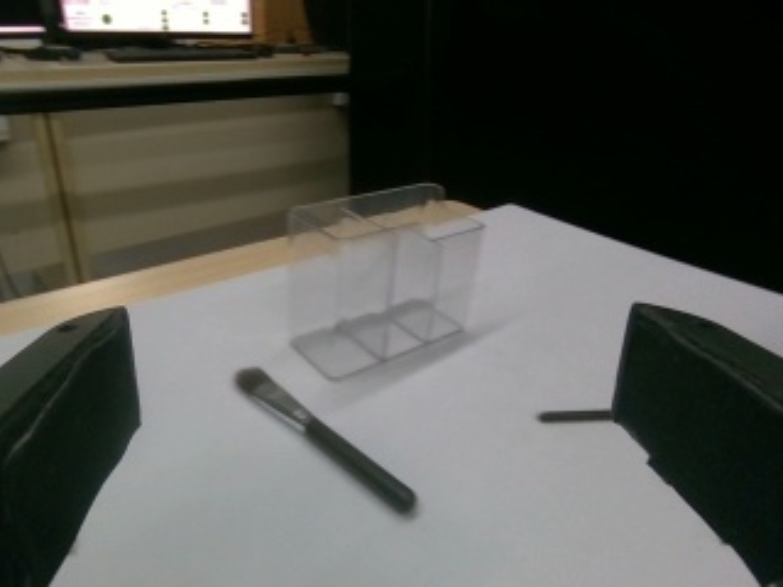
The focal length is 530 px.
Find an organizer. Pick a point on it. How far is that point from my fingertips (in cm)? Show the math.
Where the fingertips would meet: at (369, 329), depth ≈ 11.4 cm
Organizer: at (385, 275), depth ≈ 32.7 cm
Ahead = object depth − fingertip depth = 32.7 − 11.4 = 21.3 cm
Right of the fingertips ≈ 2.8 cm
Down from the fingertips ≈ -1.9 cm
Total distance = √(ahead² + right² + down²) = √(21.3² + 2.8² + (-1.9)²) = 21.6 cm
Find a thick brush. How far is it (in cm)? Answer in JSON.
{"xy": [326, 439], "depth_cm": 28.7}
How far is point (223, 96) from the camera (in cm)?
116.1
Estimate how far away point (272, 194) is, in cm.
179.9
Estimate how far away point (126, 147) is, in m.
1.443
